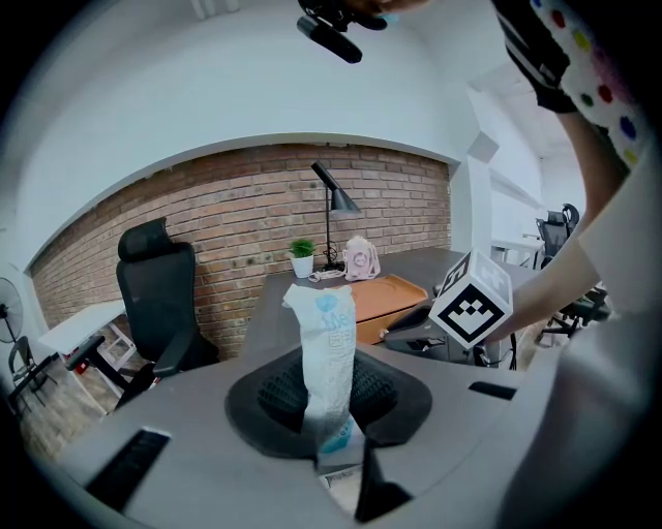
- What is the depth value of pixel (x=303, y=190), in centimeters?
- About 79.1 cm
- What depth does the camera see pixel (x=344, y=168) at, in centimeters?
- About 82.1 cm
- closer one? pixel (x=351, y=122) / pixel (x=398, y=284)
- Pixel (x=398, y=284)
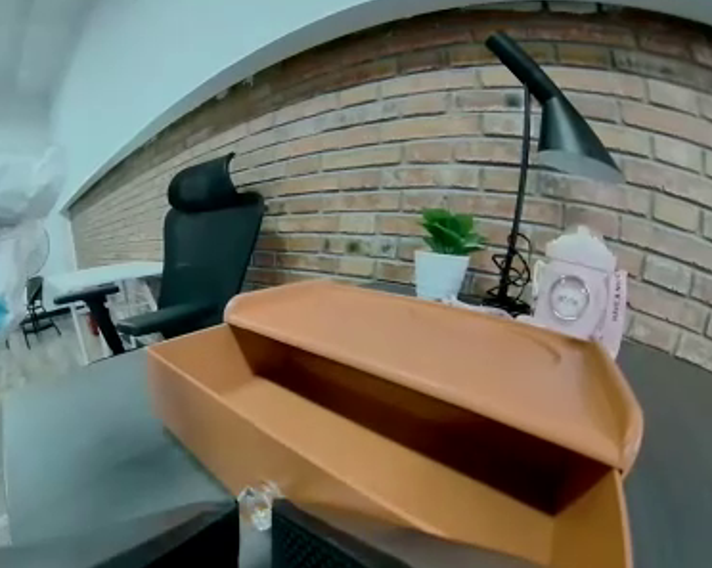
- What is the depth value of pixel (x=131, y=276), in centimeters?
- About 99.5 cm
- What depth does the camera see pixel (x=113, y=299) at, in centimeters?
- About 97.1 cm
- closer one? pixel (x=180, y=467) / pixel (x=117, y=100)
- Pixel (x=180, y=467)
